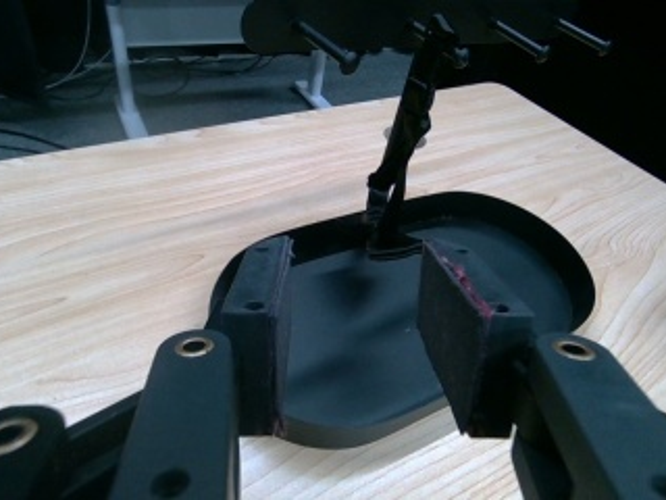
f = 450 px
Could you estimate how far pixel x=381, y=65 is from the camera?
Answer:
89.2 in.
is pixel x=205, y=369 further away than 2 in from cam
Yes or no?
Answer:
Yes.
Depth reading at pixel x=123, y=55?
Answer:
56.0 in.
